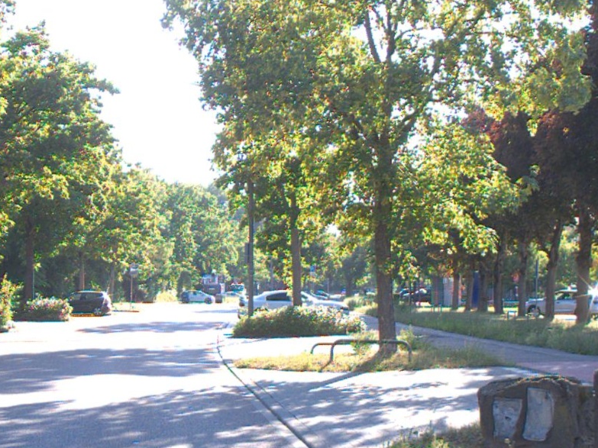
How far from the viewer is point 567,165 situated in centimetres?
3674

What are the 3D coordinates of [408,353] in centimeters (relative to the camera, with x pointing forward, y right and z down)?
(2365, 203, 234)

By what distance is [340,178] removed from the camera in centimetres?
2418

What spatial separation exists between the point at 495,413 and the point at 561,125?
25729 millimetres

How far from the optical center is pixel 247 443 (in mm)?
11805

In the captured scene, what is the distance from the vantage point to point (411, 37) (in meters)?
22.5

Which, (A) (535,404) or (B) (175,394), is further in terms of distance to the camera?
(B) (175,394)

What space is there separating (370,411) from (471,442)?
346 centimetres

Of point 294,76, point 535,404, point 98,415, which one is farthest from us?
point 294,76

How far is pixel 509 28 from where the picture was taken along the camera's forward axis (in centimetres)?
2447

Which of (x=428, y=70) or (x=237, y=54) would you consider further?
(x=237, y=54)

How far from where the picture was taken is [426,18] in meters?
23.9

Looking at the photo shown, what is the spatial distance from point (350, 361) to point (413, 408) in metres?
8.14

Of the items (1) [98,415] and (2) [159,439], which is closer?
(2) [159,439]

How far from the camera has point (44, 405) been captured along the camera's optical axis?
15.0 metres

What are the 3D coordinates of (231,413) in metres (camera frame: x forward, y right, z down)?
(14.66, -0.79, 2.15)

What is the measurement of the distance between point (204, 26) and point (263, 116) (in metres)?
3.09

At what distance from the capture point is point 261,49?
22.9 m

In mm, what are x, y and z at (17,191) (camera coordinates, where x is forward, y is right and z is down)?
(50914, -11759, -1348)

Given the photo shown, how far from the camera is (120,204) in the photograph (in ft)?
254

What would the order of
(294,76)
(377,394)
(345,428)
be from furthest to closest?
(294,76) → (377,394) → (345,428)

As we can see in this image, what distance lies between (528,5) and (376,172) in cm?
412

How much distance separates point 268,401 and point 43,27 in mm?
34004
